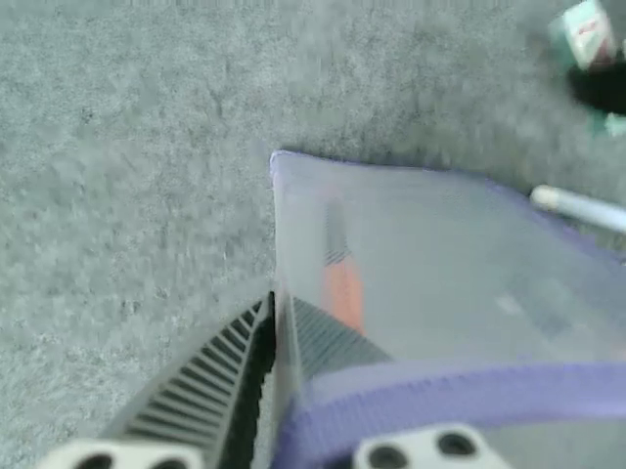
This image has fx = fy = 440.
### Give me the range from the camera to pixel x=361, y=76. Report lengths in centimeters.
27.5cm

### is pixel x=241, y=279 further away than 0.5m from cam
no

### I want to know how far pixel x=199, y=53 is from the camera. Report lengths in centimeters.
27.2cm

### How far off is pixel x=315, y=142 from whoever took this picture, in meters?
0.272m

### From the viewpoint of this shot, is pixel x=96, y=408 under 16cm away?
no

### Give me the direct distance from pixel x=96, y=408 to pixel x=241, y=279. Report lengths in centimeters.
11.2cm

